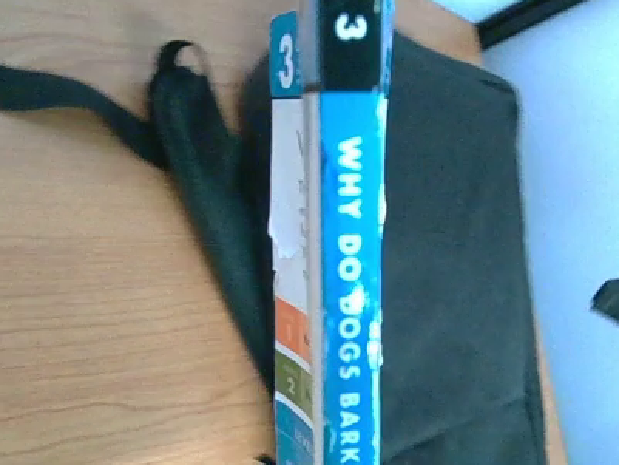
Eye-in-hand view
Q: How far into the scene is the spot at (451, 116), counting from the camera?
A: I'd estimate 47.5 cm.
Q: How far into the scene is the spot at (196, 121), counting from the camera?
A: I'd estimate 36.7 cm.
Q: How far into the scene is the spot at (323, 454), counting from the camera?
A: I'd estimate 6.0 cm.
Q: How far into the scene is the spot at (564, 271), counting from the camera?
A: I'd estimate 76.9 cm.
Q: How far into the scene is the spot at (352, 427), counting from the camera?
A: I'd estimate 5.9 cm.
